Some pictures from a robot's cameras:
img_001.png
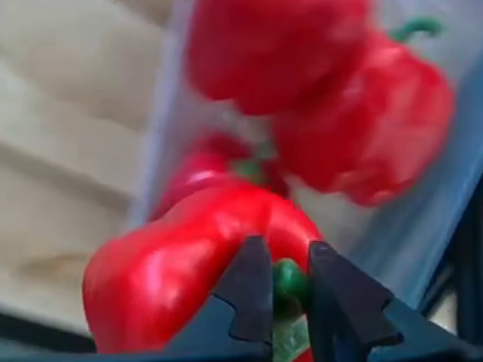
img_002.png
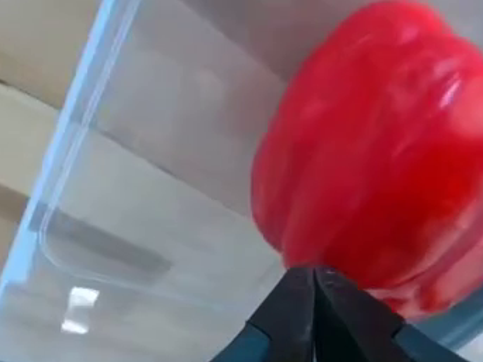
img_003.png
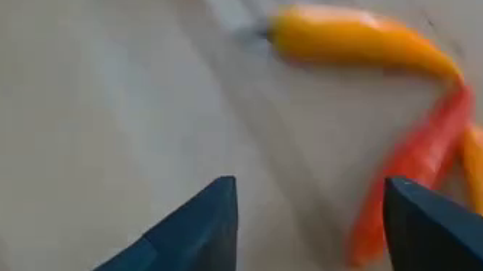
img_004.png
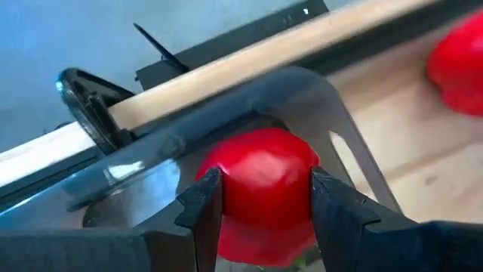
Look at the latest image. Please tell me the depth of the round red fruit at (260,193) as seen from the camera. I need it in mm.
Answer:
97 millimetres
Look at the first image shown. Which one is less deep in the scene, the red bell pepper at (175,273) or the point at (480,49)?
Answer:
the red bell pepper at (175,273)
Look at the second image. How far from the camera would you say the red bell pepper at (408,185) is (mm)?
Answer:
113 millimetres
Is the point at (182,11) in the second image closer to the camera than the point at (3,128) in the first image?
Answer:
yes
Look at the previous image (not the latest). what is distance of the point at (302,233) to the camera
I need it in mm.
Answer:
131 millimetres
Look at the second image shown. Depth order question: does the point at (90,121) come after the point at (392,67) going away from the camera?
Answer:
yes
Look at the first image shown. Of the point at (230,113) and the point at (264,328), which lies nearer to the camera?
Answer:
the point at (264,328)
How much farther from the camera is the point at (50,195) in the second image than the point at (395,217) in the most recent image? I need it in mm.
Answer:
104 millimetres
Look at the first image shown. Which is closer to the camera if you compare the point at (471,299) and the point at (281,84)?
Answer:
the point at (281,84)
